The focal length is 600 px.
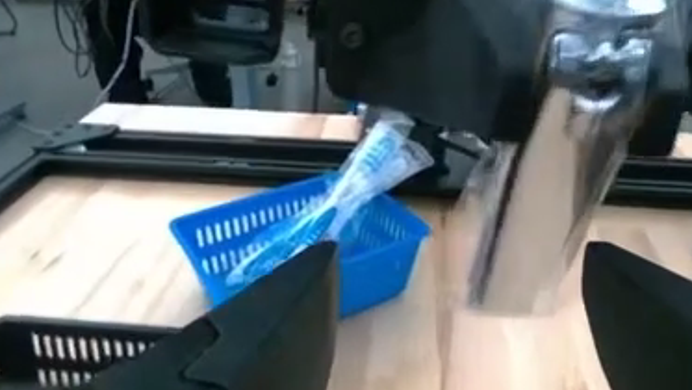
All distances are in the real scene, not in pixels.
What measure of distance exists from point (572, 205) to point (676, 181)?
550 mm

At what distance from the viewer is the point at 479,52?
0.280 ft

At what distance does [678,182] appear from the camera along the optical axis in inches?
21.69

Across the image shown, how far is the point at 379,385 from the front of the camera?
0.38 metres

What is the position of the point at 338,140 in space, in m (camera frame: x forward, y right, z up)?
(0.652, -0.006, 0.059)

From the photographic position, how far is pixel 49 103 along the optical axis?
2945 millimetres

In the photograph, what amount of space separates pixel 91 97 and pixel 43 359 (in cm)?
289.7

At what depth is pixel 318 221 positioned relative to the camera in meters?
0.41

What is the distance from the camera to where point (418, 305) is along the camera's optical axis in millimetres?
438

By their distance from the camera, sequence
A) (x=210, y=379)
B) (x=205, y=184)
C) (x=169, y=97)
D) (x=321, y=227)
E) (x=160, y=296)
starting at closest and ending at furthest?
(x=210, y=379) → (x=321, y=227) → (x=160, y=296) → (x=205, y=184) → (x=169, y=97)

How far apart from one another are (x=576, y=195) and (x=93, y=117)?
71.7cm

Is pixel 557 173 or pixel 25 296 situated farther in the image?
pixel 25 296

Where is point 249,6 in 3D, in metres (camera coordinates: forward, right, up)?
(0.168, -0.026, 0.052)

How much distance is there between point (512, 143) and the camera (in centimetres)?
8.5

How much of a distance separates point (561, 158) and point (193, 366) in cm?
5.5

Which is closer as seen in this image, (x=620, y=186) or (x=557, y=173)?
(x=557, y=173)

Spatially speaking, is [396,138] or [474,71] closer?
[474,71]

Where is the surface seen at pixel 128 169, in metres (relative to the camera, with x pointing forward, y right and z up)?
(0.611, -0.210, 0.025)

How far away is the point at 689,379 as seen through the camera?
70mm

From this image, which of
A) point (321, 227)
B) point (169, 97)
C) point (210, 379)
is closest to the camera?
point (210, 379)

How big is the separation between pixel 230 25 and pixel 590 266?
0.12 metres

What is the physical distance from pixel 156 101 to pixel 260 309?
2.54m

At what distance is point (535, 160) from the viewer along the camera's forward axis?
3.32 inches
